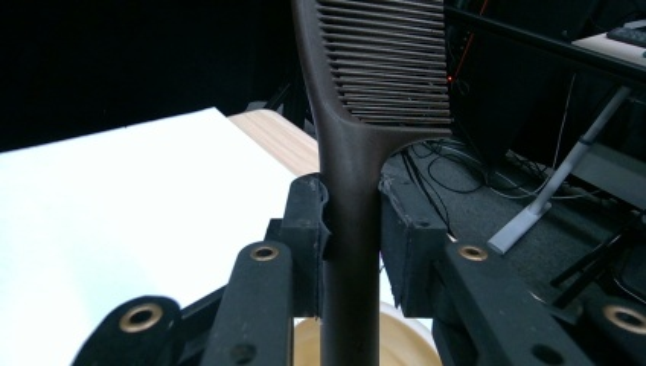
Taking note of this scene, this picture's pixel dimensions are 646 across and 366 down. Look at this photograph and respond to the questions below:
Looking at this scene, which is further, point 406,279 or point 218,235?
point 218,235

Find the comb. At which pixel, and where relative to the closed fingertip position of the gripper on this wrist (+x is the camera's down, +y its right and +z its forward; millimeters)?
[384,58], offset (-43, 9, -15)

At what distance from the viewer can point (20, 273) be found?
0.243 m

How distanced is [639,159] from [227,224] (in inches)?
56.64

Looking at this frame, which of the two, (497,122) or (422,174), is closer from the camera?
(497,122)

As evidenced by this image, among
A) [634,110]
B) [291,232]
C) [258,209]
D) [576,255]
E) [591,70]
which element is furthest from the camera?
[576,255]

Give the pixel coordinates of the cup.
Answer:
(415, 336)

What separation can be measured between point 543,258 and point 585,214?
0.479 m

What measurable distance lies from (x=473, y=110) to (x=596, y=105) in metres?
0.470

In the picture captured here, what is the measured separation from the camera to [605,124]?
3.702 feet

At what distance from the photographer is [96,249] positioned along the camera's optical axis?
267mm

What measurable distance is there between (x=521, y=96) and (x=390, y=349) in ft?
4.700

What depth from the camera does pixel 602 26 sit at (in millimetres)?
1249

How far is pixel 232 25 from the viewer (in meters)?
0.804

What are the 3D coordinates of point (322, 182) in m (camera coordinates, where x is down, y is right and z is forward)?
(0.000, 0.000, 0.097)

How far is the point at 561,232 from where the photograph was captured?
1388 mm

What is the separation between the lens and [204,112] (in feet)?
1.512

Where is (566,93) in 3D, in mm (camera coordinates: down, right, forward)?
(-367, 1007, 1359)

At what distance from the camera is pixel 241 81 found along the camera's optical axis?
0.910 metres
